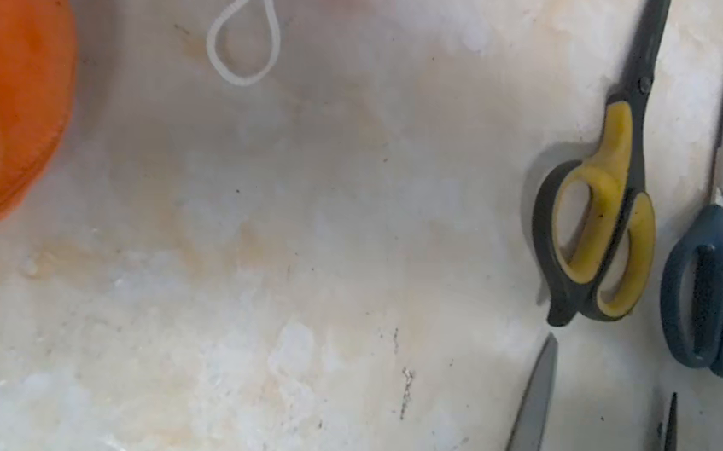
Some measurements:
Which one is less deep in the scene, the point at (383, 191) or the point at (668, 130)?
A. the point at (668, 130)
B. the point at (383, 191)
=> B.
Estimate the distance that separates the point at (333, 26) and the point at (211, 104).
A. 8.8 cm
B. 2.9 cm
C. 5.0 cm
=> C.
Which is the far one, the point at (385, 319) or the point at (574, 106)?
A. the point at (574, 106)
B. the point at (385, 319)
=> A.
How far is the point at (211, 104) from me, looking through this camera?
A. 8.5 cm
B. 37.5 cm
C. 17.8 cm
=> C.
Which lies at a shorter distance from the camera: the point at (614, 127) or the point at (333, 26)?
A. the point at (614, 127)
B. the point at (333, 26)
=> B.
